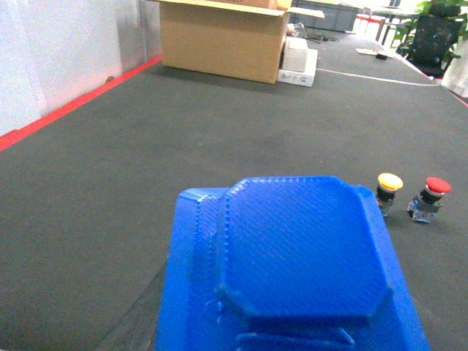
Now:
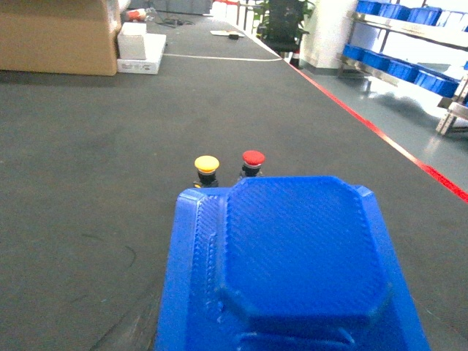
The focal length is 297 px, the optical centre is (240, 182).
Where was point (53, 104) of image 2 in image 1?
[230, 102]
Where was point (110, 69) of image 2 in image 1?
[272, 77]
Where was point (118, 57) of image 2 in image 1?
[280, 67]
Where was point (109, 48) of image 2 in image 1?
[276, 59]
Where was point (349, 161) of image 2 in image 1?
out of view
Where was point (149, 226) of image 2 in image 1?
hidden
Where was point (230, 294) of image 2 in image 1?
on the gripper
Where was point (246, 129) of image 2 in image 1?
[407, 154]
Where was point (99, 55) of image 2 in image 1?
[267, 65]
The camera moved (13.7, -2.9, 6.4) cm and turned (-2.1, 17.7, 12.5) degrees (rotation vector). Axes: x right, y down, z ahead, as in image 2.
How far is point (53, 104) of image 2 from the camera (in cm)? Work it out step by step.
In image 1: (230, 102)
Lens distortion: small
Corrected for the turn = (230, 102) rotated by (2.1, -17.7, -12.5) degrees = (114, 99)
Disparity in x = 114 − 53 = 61 px
Pixels from centre = 114 − 240 = -126 px
Depth = (focal length × move right − pixels from centre × move ahead) / disparity = (297 × 13.7 − (-126) × 6.4) / 61 = (4068.9 − (-806.4)) / 61 = 4875.3 / 61 = 79.9 cm
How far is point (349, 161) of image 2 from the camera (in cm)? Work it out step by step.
In image 1: out of view, so can't triangulate
Estimated depth ≈ 70.2 cm
